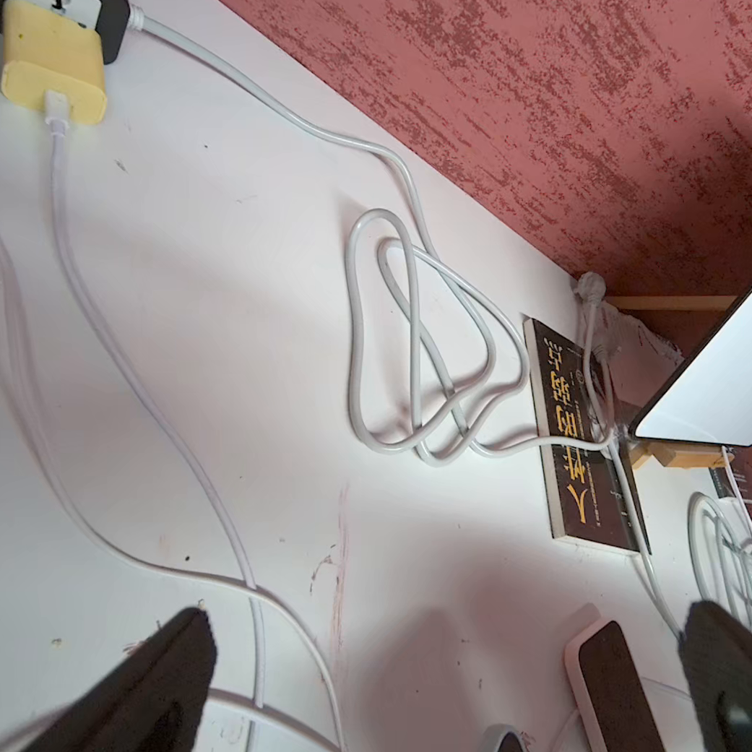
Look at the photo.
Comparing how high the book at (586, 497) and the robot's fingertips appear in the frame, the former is higher.
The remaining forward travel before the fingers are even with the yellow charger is 224 millimetres.
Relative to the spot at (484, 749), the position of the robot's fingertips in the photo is higher.
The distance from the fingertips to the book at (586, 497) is 376 millimetres.
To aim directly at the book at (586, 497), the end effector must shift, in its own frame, down.
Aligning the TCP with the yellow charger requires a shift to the left.
